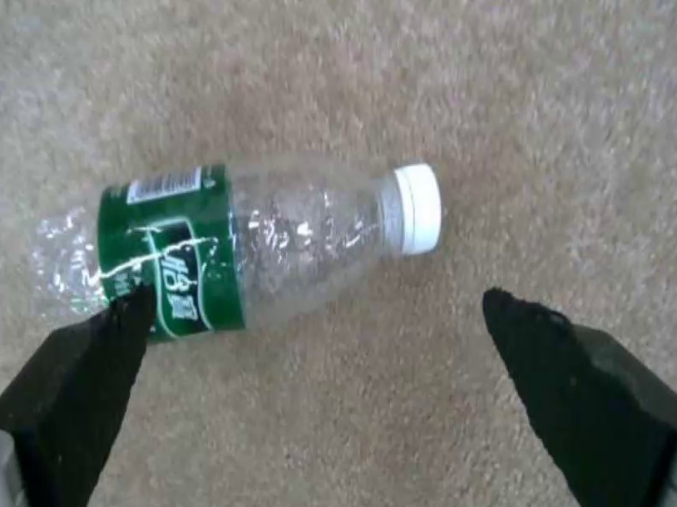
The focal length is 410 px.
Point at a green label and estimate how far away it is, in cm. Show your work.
Location: (165, 225)
Opposite edges: (101, 266), (232, 246)
Size in the image = sqrt((232 - 101)^2 + (266 - 246)^2) = 133 px
Real size: about 5.3 cm
Distance = focal length * real size / size in the image = 410 * 5.3 / 133 = 16.3 cm
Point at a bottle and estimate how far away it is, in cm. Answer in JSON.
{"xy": [243, 246], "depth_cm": 16.7}
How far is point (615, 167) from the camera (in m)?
0.204
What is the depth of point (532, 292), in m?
0.211
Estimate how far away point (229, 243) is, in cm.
16.4
